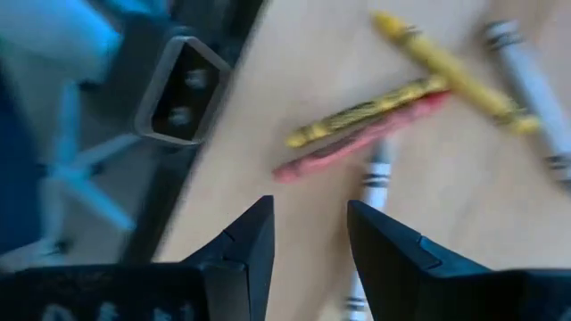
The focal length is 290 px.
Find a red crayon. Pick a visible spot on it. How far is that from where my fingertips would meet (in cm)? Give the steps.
Where the fingertips would meet: pixel (319, 210), depth ≈ 10.9 cm
Red crayon: pixel (397, 119), depth ≈ 14.3 cm
Ahead = object depth - fingertip depth = 14.3 - 10.9 = 3.4 cm
Right of the fingertips ≈ 4.2 cm
Down from the fingertips ≈ -3.9 cm
Total distance = √(ahead² + right² + down²) = √(3.4² + 4.2² + (-3.9)²) = 6.7 cm
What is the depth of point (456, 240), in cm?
14.1
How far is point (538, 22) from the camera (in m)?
0.138
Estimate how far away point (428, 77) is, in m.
0.143
